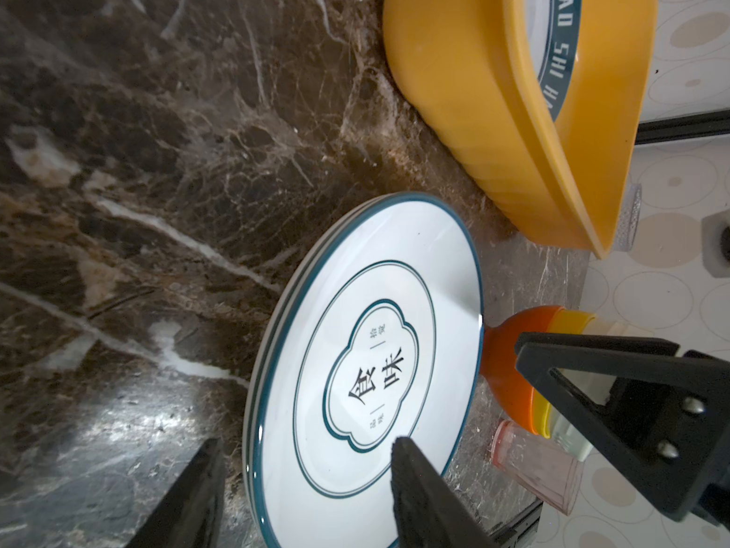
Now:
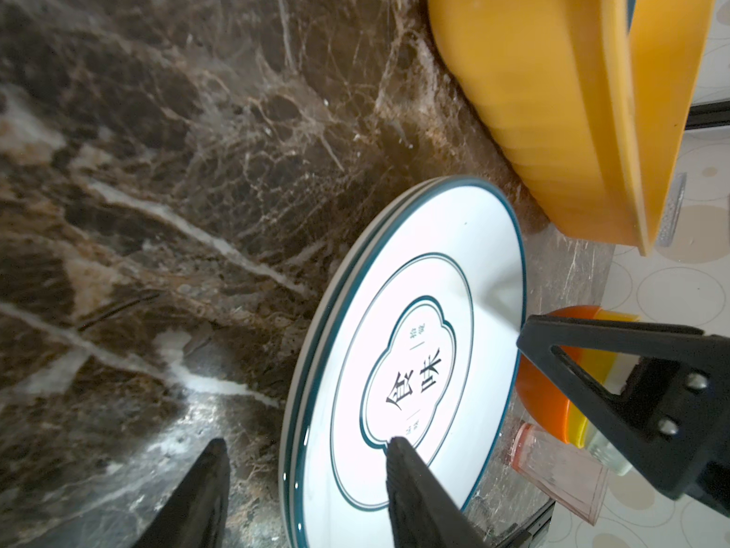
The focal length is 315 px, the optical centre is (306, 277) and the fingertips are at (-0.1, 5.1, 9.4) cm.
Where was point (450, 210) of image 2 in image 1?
[399, 222]
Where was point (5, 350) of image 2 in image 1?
[31, 333]
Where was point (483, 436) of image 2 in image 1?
[449, 430]
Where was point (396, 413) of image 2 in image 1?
[359, 406]
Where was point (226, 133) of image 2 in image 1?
[210, 158]
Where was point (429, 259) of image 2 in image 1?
[386, 266]
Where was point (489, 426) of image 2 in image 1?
[454, 420]
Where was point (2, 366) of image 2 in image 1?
[28, 346]
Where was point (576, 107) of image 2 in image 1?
[513, 133]
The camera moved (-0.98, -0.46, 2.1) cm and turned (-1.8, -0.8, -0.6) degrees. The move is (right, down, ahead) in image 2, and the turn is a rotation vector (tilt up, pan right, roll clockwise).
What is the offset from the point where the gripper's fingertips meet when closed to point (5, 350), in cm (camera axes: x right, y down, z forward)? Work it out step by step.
In image 1: (31, 333)
Lens distortion: small
With the camera's turn undone = (31, 333) rotated by (1.8, 0.8, 0.6) degrees = (39, 319)
Parallax in x = 39 - 5 = 34 px
Pixels from centre = 39 - 306 = -267 px
Depth = (focal length * move right - pixels from centre * move ahead) / parallax = (315 * (-0.98) - (-267) * 2.1) / 34 = (-308.7 - (-560.7)) / 34 = 252 / 34 = 7.4 cm
Right of the camera = (x - centre x) * depth / focal length = (5 - 306) * 7.4 / 315 = -7.1 cm
Down from the camera = (y - centre y) * depth / focal length = (350 - 277) * 7.4 / 315 = 1.7 cm
Offset = (right, down, depth) - fingertips = (-7.1, 1.7, 7.4) - (-0.1, 5.1, 9.4) = (-7.0, -3.4, -2.0) cm
If I closed now, would that point be between the fingertips? no
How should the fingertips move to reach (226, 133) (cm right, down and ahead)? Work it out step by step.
In image 1: (210, 158)
Lens distortion: small
With the camera's turn undone = (210, 158) rotated by (1.8, 0.8, 0.6) degrees = (215, 146)
Parallax in y = 146 - 133 = 13 px
Pixels from centre = 146 - 277 = -131 px
Depth = (focal length * move down - pixels from centre * move ahead) / parallax = (315 * (-0.46) - (-131) * 2.1) / 13 = (-144.9 - (-275.1)) / 13 = 130.2 / 13 = 10.0 cm
Right of the camera ≈ -2.5 cm
Down from the camera ≈ -4.3 cm
Offset = (right, down, depth) - fingertips = (-2.5, -4.3, 10.0) - (-0.1, 5.1, 9.4) = (-2.4, -9.4, 0.6) cm
If I closed now, would that point be between the fingertips? no
